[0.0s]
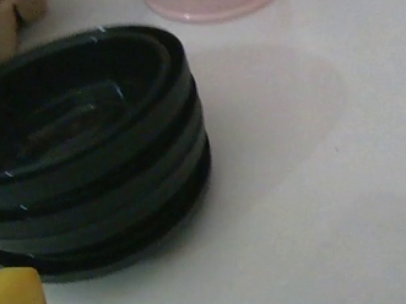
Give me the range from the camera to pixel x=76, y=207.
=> about 14.3 centimetres
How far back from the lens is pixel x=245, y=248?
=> about 17.8 centimetres
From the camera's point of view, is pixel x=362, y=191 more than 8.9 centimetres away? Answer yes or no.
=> yes
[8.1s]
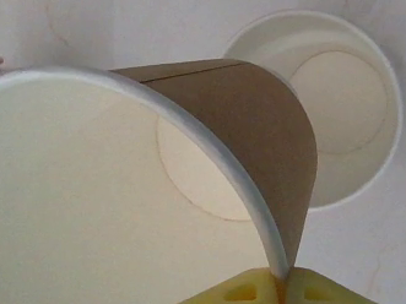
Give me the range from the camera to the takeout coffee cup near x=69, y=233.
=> about 15.0 centimetres
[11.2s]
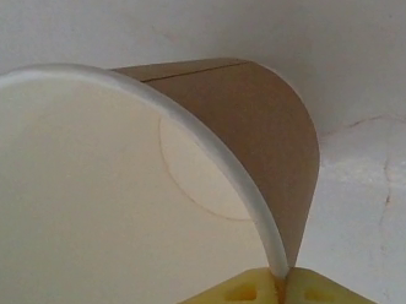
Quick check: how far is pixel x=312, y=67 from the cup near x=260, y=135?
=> about 7.3 centimetres
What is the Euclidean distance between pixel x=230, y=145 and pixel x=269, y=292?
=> about 2.6 centimetres
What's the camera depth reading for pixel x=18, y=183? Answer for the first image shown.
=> about 13.6 centimetres
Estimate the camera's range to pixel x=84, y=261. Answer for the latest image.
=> about 14.9 centimetres
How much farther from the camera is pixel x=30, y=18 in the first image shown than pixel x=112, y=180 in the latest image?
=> 12.6 centimetres
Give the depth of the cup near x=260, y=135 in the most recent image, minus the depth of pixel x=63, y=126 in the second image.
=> -3.0 centimetres
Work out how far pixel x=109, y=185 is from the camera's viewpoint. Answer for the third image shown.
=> about 16.1 centimetres
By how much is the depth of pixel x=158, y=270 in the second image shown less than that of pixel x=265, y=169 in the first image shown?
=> 3.7 centimetres
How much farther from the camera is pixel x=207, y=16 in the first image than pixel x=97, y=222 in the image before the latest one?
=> 10.2 centimetres
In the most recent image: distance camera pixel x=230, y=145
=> about 8.7 centimetres
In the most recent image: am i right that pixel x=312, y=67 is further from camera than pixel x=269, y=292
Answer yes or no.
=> yes
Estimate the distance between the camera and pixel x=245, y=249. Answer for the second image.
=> about 16.5 centimetres
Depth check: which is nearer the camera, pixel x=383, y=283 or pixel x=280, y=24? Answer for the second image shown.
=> pixel x=280, y=24
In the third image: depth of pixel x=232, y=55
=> about 18.3 centimetres
